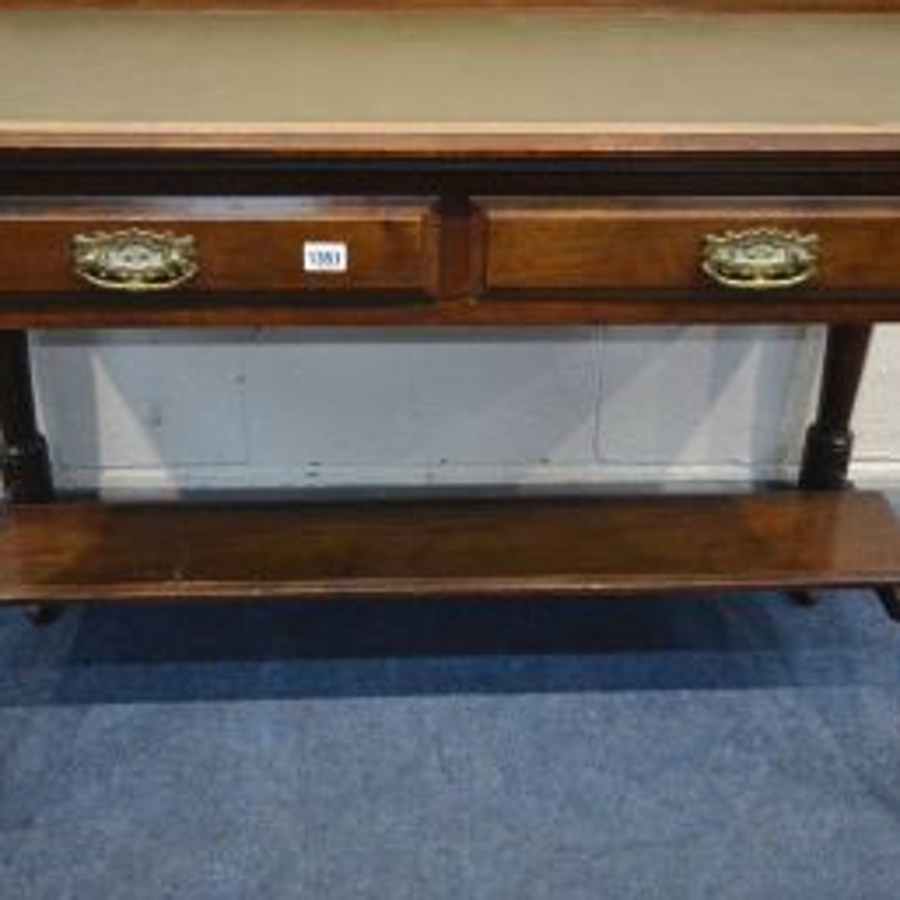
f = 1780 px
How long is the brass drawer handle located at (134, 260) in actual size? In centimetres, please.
approx. 9.1 cm
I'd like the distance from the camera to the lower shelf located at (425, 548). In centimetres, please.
approx. 177.5 cm
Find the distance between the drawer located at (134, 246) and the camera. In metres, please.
approx. 1.358 m
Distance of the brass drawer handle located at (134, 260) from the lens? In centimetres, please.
approx. 135.7 cm
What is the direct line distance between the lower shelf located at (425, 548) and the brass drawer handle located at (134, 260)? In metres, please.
approx. 0.532 m
